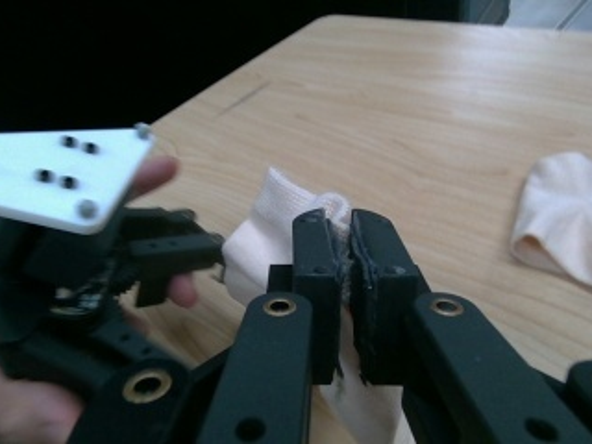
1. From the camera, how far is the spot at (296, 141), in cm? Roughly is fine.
38 cm
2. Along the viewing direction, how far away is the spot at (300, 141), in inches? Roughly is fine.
15 in
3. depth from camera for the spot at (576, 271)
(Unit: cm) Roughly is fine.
21 cm
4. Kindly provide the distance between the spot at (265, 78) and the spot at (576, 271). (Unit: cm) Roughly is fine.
40 cm
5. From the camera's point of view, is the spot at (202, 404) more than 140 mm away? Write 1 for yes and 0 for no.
0
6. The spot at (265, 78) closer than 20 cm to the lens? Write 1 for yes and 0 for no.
0
